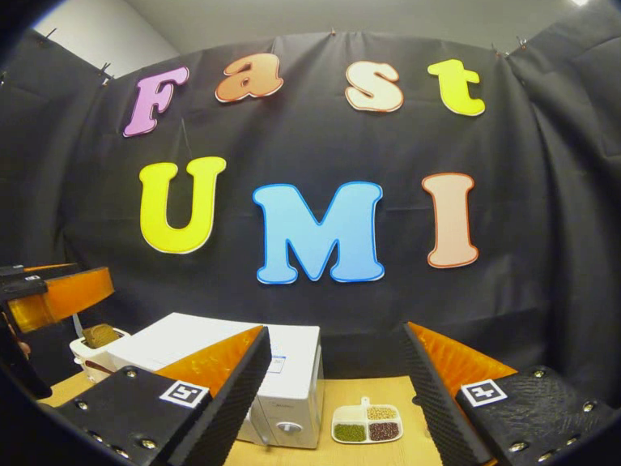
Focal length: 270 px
Camera-to-pixel column 142, row 288 range? Roughly is fine.

Approximately 682 mm

Is the separation between pixel column 419, row 194 and the camera under 1000 mm? Reply YES or NO.

YES

Determine the distance from pixel column 419, row 194 to pixel column 250, row 96. Roughly is fine.

Approximately 579 mm

What's the camera depth reading for pixel column 473, row 100? Roughly is fine.

Approximately 587 mm

Less than 1500 mm between the lens and pixel column 250, row 96? Reply YES or NO.

YES

Please tell me the depth of pixel column 352, row 378 as seen from the camera. Roughly is fine.

Approximately 637 mm

